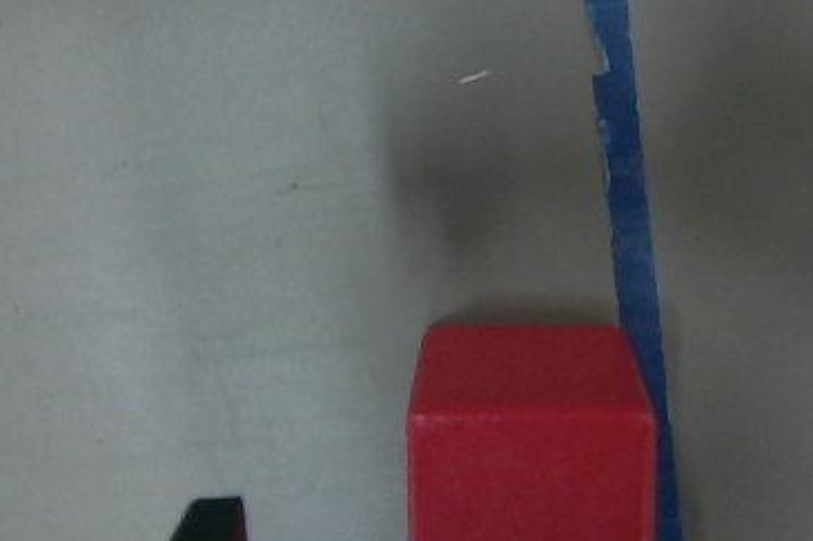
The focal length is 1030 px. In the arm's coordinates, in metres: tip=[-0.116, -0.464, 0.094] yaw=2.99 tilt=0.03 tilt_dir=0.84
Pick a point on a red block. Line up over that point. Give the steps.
Red block: at (529, 417)
Spot straight below the gripper: (540, 392)
Error right in the image ≈ -0.003 m
Error up in the image ≈ -0.002 m
Image right, in the arm's axes = (cos(yaw), sin(yaw)) = (cos(2.99), sin(2.99)) = (-0.989, 0.151)
Image up, in the arm's axes = (-sin(yaw), cos(yaw)) = (-0.151, -0.989)
Move = error right × image right + error up × image up = -0.003 × (-0.989, 0.151) + (-0.002) × (-0.151, -0.989) = (0.003, 0.002) m
Target = tip + move = (-0.116, -0.464) + (0.003, 0.002) = (-0.113, -0.462) m
Length of the move = √(0.003² + 0.002²) = 0.004 m
Lined up to begin with (within 0.02 m)? 0.004 < 0.02, so yes
